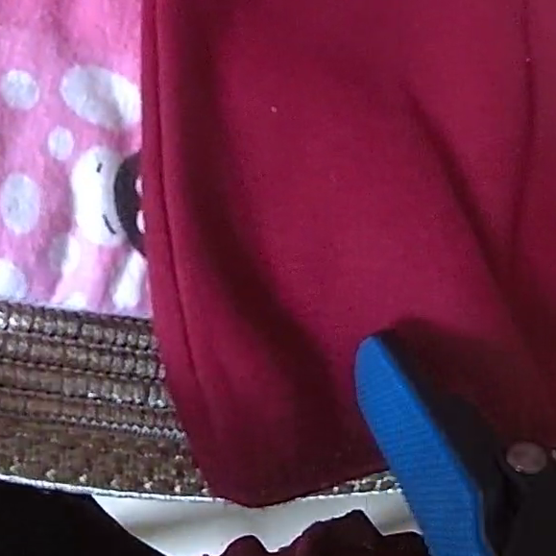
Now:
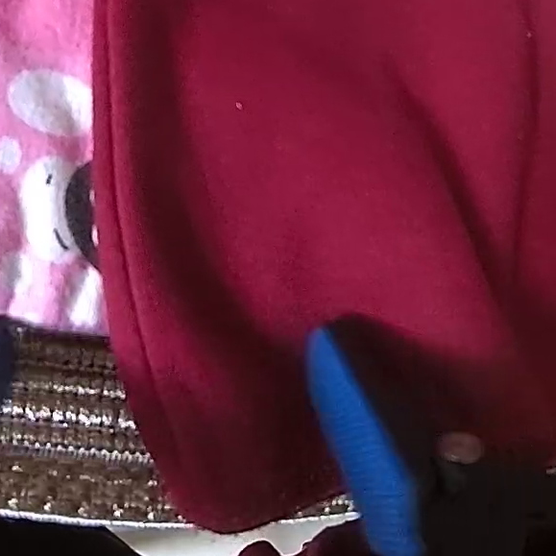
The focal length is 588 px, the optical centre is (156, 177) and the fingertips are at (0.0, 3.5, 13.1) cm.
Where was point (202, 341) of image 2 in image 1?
[237, 325]
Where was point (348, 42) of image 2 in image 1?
[368, 57]
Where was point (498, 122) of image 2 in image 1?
[500, 136]
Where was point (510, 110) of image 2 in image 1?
[510, 126]
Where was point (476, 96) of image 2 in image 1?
[481, 112]
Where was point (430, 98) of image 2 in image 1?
[440, 111]
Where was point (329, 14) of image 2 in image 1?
[352, 30]
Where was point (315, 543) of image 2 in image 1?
[305, 537]
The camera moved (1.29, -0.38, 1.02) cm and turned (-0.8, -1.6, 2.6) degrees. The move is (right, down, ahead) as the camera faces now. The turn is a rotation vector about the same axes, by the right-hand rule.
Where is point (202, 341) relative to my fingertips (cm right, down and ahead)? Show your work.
Match in image 1: (237, 325)
Lens distortion: small
With the camera's turn undone = (237, 325) rotated by (0.8, 1.6, -2.6) degrees = (260, 313)
Disparity in x = 260 − 202 = 58 px
Pixels from centre = 260 − 156 = 104 px
Depth = (focal length × move right − pixels from centre × move ahead) / disparity = (588 × 1.29 − 104 × 1.02) / 58 = (758.52 − 106.08) / 58 = 652.44 / 58 = 11.2 cm
Right of the camera = (x − centre x) × depth / focal length = (202 − 156) × 11.2 / 588 = 0.9 cm
Down from the camera = (y − centre y) × depth / focal length = (341 − 177) × 11.2 / 588 = 3.1 cm
From the fingertips = (right, down, depth) − fingertips = (0.9, 3.1, 11.2) − (0.0, 3.5, 13.1) = (0.9, -0.4, -1.9) cm
Would the fingertips close on that exact spot? yes
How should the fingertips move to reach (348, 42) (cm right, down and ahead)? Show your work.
Match in image 1: (368, 57)
Lens distortion: too large to triangulate
Depth by eye ≈ 14.0 cm
Right of the camera ≈ 4.8 cm
Down from the camera ≈ -3.4 cm
From the fingertips = (right, down, depth) − fingertips = (4.8, -3.4, 14.0) − (0.0, 3.5, 13.1) = (4.8, -6.9, 0.9) cm
Would the fingertips close on that exact spot? no
